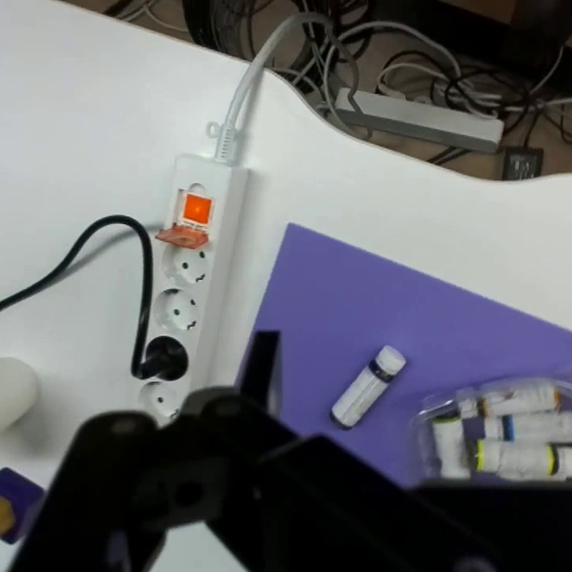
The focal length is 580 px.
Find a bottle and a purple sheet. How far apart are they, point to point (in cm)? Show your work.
Bottle: pixel (376, 376), depth ≈ 47.7 cm
Purple sheet: pixel (348, 303), depth ≈ 49.4 cm
Offset in the image plane ≈ 6.4 cm
Depth offset = 49.4 − 47.7 = 1.7 cm
Total distance = √(offset in the image plane² + depth offset²) = √(6.4² + 1.7²) = 6.6 cm
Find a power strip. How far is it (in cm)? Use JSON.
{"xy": [192, 253], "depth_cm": 48.1}
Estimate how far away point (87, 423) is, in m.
0.109
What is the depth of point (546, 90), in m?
1.093
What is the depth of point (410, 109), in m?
1.108
